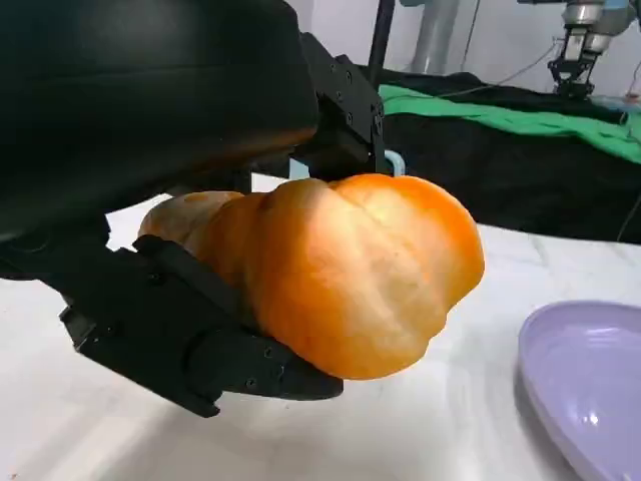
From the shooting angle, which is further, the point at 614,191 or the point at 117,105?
the point at 614,191

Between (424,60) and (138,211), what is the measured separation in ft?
4.707

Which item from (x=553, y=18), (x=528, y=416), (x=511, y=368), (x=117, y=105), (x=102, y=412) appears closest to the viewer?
(x=117, y=105)

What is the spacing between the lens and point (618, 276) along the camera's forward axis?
1.242ft

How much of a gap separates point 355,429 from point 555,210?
596mm

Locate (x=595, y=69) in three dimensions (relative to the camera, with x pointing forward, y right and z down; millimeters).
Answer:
(1663, 1151, -739)

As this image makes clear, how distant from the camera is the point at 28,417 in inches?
6.56

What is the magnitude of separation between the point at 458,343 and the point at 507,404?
0.051m

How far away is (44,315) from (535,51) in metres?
2.109

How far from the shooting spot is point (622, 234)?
617 millimetres

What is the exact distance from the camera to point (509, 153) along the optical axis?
63.7cm

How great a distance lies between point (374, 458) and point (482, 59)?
2072 mm

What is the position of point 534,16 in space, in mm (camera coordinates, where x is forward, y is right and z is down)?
(1732, 927, -1006)

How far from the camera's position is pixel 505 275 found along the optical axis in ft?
1.155

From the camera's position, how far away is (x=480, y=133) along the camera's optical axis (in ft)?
2.106

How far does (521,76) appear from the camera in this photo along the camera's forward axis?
71.18 inches

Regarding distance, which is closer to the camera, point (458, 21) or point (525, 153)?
point (525, 153)

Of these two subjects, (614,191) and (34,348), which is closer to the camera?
(34,348)

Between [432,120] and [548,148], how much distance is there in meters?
0.186

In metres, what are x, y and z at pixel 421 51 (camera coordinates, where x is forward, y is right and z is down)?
(1.511, 0.367, -0.736)

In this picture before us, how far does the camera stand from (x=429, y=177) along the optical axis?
69.1cm

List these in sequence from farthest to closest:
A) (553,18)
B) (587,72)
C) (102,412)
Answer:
(553,18) → (587,72) → (102,412)

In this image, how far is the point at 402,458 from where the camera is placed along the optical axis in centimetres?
17.2
